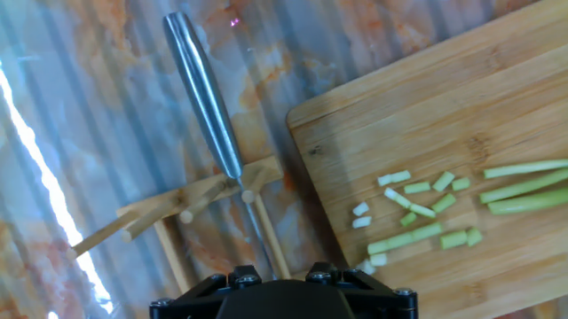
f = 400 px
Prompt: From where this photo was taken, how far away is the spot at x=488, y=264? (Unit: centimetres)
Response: 34.3

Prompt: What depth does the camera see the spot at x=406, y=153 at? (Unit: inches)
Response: 13.3

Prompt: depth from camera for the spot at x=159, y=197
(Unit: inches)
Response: 14.6

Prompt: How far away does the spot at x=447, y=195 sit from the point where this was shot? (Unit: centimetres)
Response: 33.5

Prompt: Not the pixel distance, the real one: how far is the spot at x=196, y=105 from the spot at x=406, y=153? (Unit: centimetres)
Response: 17.7

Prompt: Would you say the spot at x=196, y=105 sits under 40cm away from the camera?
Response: yes

